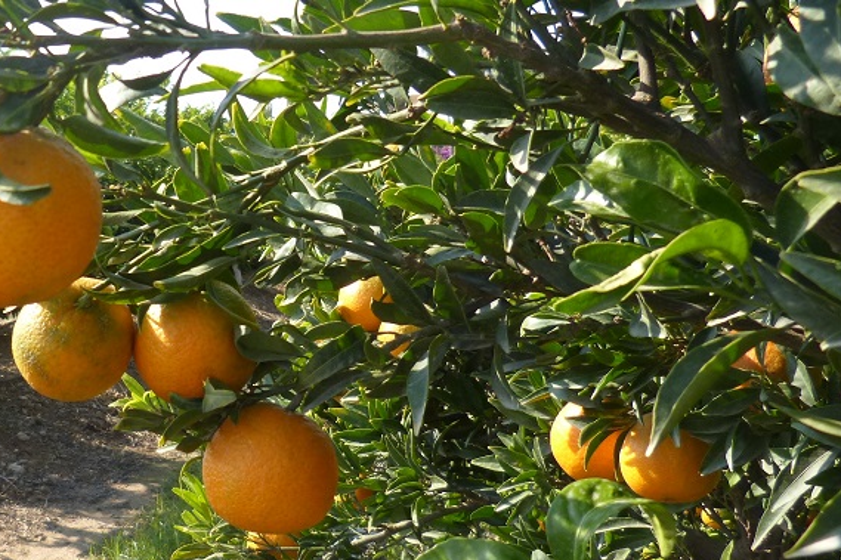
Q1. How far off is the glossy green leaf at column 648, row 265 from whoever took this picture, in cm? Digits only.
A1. 47.3

